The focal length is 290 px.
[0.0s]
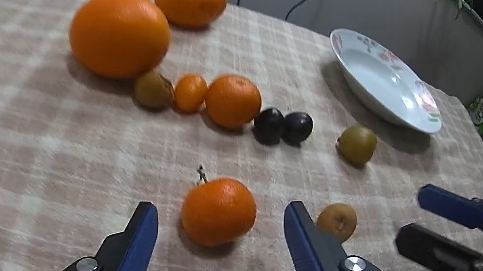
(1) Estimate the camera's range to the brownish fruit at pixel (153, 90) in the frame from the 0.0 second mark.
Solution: ~7.4 inches
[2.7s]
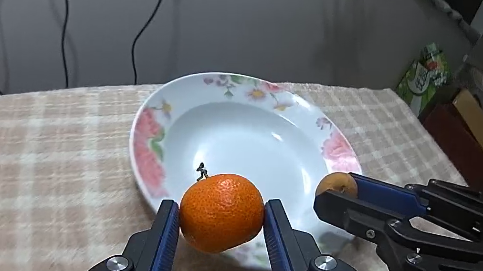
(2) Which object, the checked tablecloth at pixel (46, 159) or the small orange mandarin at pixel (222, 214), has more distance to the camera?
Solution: The checked tablecloth
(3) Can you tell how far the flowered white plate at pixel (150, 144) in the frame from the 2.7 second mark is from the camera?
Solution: ~7.5 inches
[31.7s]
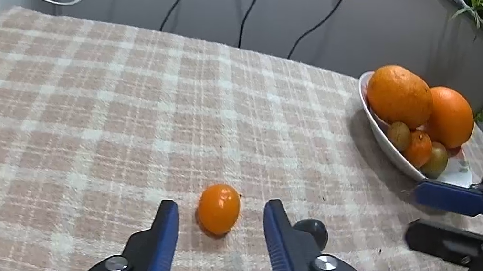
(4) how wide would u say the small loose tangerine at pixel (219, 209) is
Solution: ~0.9 inches
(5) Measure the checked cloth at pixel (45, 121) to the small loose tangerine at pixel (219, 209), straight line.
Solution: ~5.1 inches
